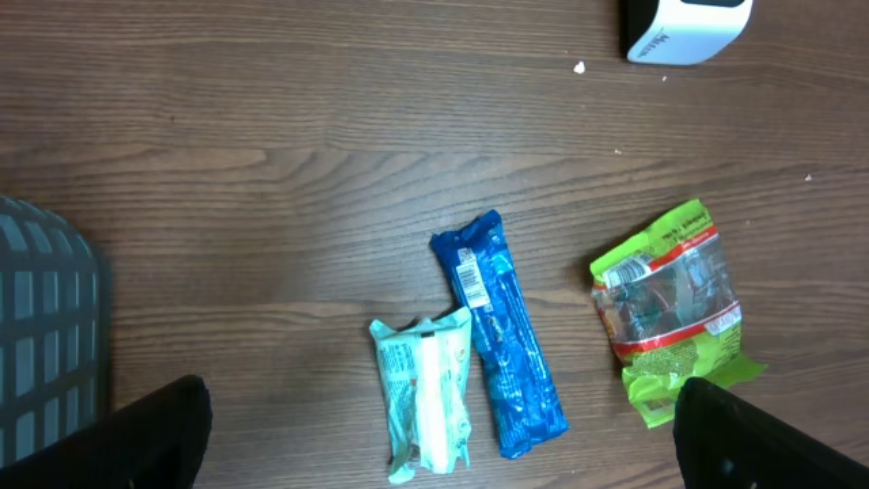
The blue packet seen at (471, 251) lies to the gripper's right.
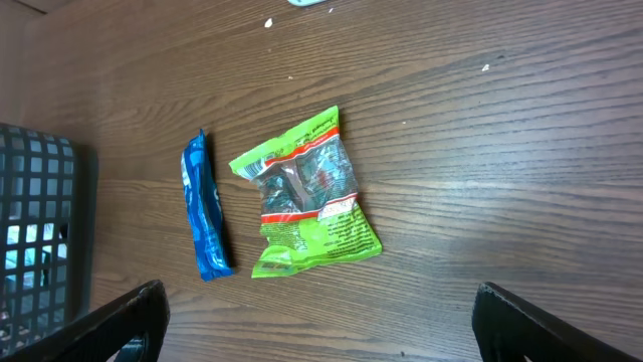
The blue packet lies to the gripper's left.
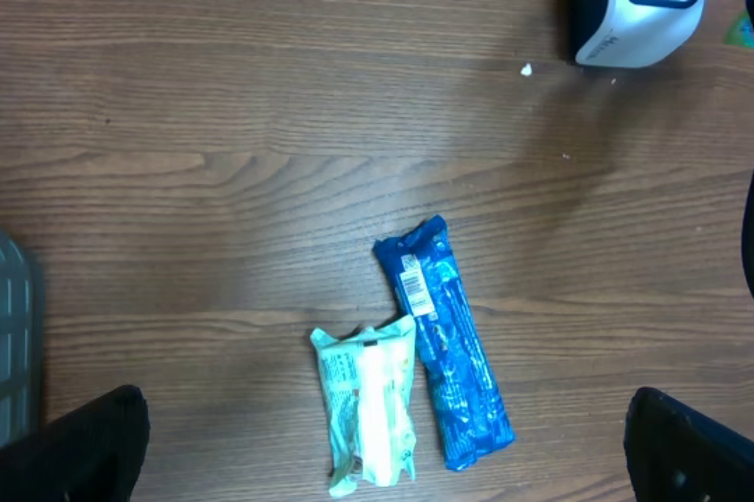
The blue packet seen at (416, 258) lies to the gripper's right.
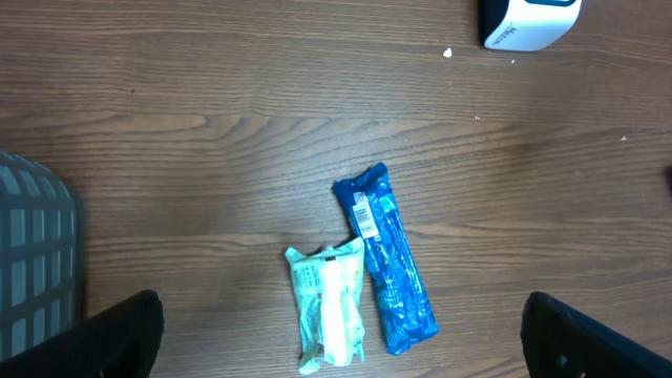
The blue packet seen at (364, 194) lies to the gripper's right.
